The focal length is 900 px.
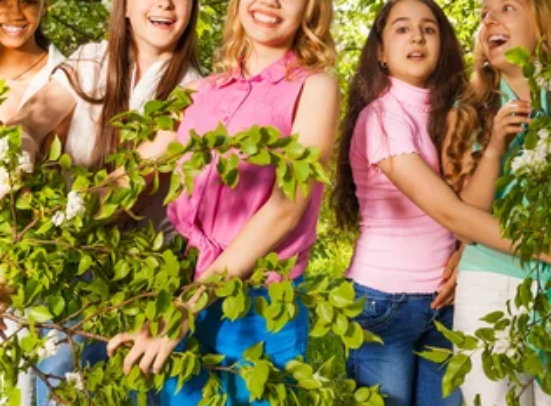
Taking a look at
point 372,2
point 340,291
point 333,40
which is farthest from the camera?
point 372,2

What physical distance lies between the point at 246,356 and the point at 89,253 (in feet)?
1.45

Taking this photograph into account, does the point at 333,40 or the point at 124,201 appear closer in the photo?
the point at 124,201

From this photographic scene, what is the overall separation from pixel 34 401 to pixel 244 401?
0.91 meters

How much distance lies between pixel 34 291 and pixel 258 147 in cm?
55

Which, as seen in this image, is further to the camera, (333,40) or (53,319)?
(333,40)

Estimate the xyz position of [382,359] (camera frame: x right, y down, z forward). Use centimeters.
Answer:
(33, 49, 282)

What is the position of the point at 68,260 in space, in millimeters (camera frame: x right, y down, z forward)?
(-453, 126, 1984)

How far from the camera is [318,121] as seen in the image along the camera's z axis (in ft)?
7.59

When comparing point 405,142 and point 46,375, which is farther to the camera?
point 405,142

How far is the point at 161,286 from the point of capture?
1814 mm

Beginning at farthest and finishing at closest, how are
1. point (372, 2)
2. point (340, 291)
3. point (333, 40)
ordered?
point (372, 2) > point (333, 40) > point (340, 291)

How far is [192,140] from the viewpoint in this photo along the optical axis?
174 cm

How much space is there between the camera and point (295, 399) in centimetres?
189

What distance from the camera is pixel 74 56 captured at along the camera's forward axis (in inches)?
114

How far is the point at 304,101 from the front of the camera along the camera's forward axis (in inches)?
92.1

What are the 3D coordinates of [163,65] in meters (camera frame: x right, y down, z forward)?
(-0.34, -0.42, 2.72)

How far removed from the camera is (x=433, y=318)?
112 inches

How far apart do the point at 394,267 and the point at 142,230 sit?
0.96 metres

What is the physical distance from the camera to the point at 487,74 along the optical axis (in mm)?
2917

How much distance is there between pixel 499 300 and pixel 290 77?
924 millimetres

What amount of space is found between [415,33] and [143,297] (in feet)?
4.79

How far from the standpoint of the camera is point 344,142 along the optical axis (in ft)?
10.1
